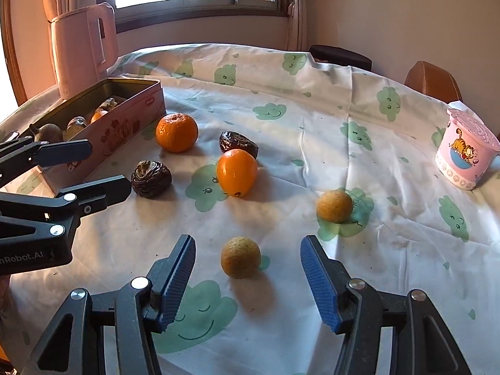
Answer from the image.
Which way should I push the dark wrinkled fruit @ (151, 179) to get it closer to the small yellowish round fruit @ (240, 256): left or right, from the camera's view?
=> right
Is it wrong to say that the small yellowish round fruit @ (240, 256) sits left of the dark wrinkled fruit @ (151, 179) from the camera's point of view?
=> yes
